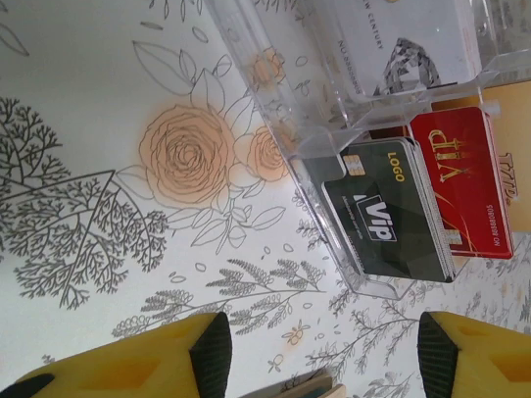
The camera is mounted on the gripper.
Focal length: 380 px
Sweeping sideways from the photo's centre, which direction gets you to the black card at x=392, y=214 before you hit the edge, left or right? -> right
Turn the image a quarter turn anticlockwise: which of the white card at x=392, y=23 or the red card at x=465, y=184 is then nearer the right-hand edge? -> the red card
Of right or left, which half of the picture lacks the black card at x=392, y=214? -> left
